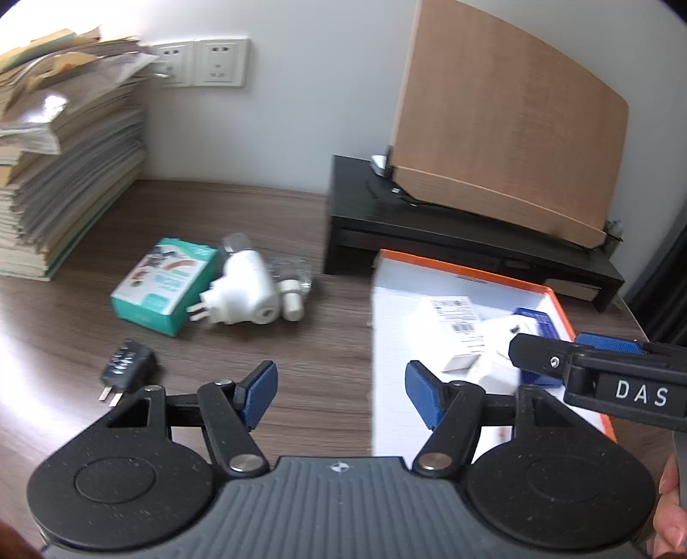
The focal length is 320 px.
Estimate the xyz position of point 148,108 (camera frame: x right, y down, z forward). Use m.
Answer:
(-0.328, -0.313, 0.402)

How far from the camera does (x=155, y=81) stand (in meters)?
0.371

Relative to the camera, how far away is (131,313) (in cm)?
25.3

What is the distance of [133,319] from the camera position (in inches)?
10.18

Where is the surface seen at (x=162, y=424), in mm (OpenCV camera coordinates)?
(-48, 34, 70)

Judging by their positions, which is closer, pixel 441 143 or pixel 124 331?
pixel 124 331

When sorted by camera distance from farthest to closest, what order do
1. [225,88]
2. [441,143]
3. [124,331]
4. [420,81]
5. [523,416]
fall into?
[225,88] → [441,143] → [420,81] → [124,331] → [523,416]

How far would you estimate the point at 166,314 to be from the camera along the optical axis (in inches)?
9.68

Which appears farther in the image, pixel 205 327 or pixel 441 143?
pixel 441 143

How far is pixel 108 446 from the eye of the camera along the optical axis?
54 millimetres

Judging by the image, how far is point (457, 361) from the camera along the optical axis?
0.909ft

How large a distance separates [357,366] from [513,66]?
413 mm

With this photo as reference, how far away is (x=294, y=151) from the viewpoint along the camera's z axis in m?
0.478

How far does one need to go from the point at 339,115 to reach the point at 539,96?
299 mm

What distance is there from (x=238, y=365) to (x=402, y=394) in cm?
14.4

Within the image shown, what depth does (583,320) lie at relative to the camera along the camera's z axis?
1.321 ft

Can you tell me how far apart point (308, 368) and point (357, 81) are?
40.6 centimetres

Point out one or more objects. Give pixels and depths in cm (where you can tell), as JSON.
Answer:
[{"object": "small clear bottle", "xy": [294, 284]}, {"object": "black plug", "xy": [127, 368], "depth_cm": 20.9}, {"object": "orange-rimmed white box", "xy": [472, 275], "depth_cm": 34.8}, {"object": "green box", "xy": [165, 284], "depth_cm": 26.8}]
